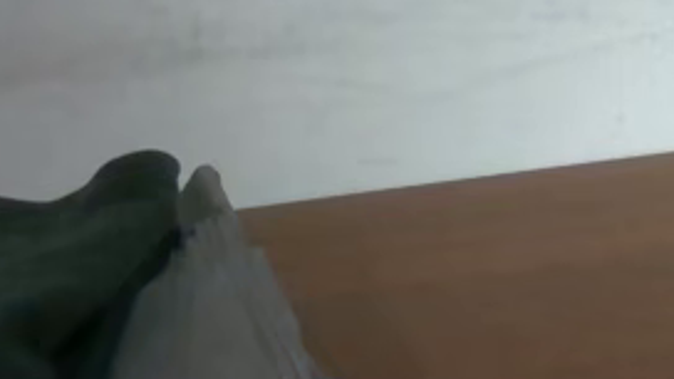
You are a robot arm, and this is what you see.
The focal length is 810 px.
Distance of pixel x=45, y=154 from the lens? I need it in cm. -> Roughly 65.4 centimetres.
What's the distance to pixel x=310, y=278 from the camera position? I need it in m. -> Roughly 0.523 metres.
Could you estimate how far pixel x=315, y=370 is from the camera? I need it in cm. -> Roughly 34.4 centimetres.
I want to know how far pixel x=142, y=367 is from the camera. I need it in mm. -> Roughly 307 millimetres.
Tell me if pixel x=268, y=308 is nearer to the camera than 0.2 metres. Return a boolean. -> False
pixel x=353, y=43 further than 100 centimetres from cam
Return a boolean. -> False
